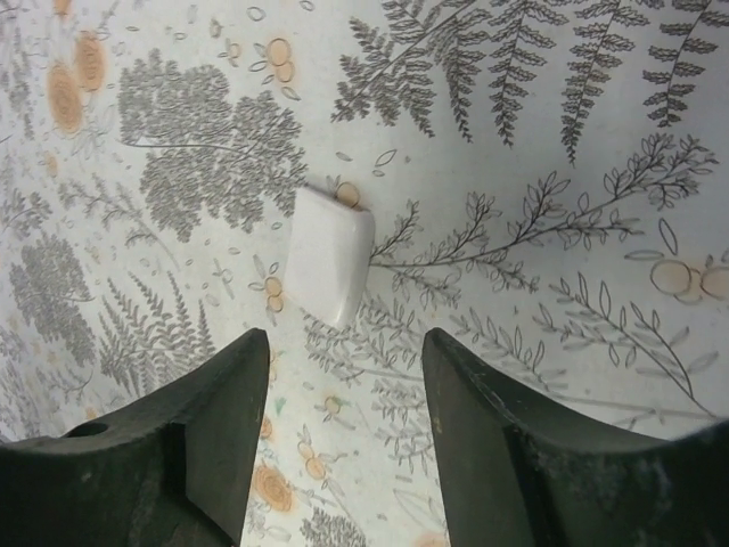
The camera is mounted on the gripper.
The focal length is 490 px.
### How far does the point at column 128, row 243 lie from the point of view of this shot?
The depth is 28.3 cm.

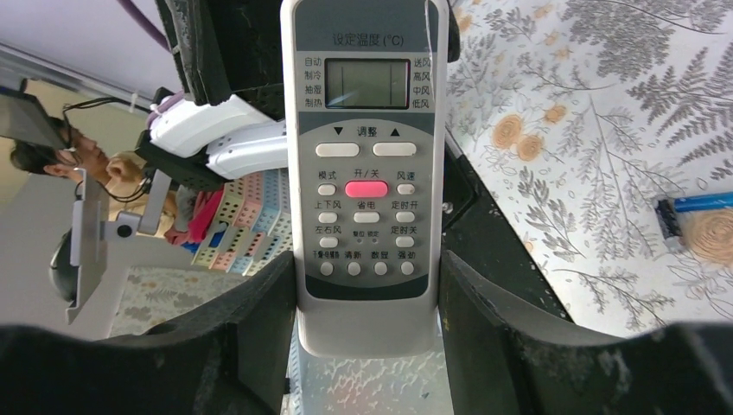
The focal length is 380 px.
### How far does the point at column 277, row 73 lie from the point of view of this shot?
The depth is 19.9 cm.

